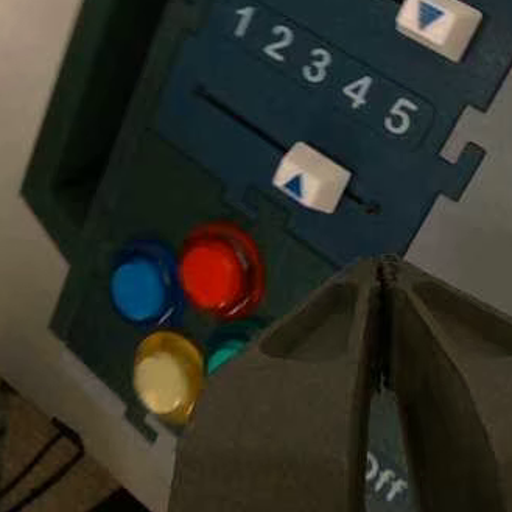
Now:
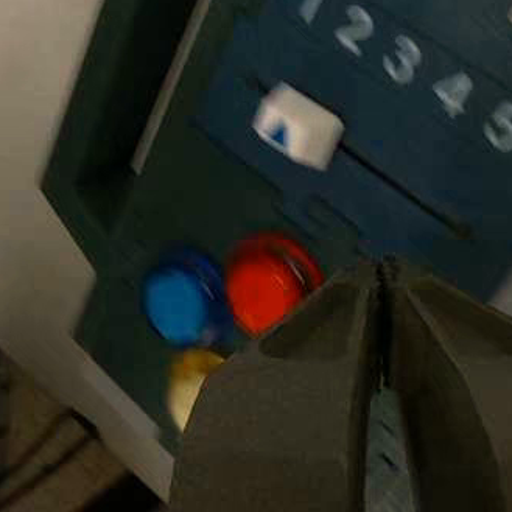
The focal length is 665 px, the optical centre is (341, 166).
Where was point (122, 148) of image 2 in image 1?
[93, 158]
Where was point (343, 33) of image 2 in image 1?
[268, 45]
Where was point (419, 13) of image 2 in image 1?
[328, 26]
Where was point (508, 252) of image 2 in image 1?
[408, 223]
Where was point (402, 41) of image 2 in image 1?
[317, 51]
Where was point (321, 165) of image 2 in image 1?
[256, 159]
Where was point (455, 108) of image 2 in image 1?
[360, 103]
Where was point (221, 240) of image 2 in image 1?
[177, 230]
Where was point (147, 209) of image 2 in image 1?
[113, 207]
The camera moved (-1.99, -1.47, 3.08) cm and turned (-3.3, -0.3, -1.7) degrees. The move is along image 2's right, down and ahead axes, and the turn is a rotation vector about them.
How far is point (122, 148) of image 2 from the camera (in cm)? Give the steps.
Same point in image 1: (93, 158)
Lens distortion: small
With the camera's turn undone = (93, 158) rotated by (3.3, 0.3, 1.7) degrees = (97, 112)
Shift in y = 112 − 148 = -36 px
Pixels from centre = 112 − 166 = -54 px
Depth = (focal length × move down − pixels from centre × move ahead) ÷ shift = (665 × (-1.47) − (-54) × 3.08) ÷ (-36) = (-977.55 − (-166.32)) ÷ (-36) = -811.23 ÷ (-36) = 22.5 cm
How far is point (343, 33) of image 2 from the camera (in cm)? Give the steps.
Same point in image 1: (268, 45)
Lens distortion: small
With the camera's turn undone = (268, 45) rotated by (3.3, 0.3, 1.7) degrees = (275, 3)
Shift in x = 275 − 343 = -68 px
Pixels from centre = 275 − 341 = -66 px
Depth = (focal length × move right − pixels from centre × move ahead) ÷ shift = (665 × (-1.99) − (-66) × 3.08) ÷ (-68) = (-1323.35 − (-203.28)) ÷ (-68) = -1120.07 ÷ (-68) = 16.5 cm
